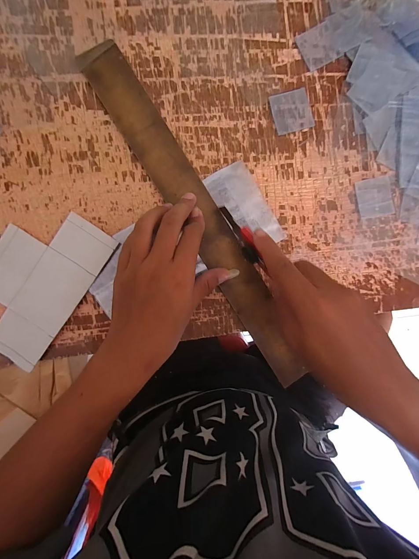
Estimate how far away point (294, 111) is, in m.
0.304
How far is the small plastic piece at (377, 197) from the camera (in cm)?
31.7
